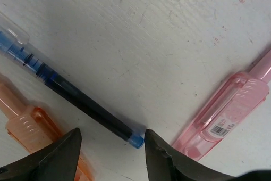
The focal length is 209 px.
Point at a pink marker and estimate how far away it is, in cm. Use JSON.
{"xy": [227, 110], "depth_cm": 13.0}
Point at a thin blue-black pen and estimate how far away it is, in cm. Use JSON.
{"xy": [62, 94], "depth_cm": 12.7}
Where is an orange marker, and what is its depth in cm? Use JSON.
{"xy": [31, 124], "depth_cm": 12.9}
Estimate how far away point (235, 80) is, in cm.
12.5
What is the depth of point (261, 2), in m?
0.107
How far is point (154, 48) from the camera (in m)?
0.118
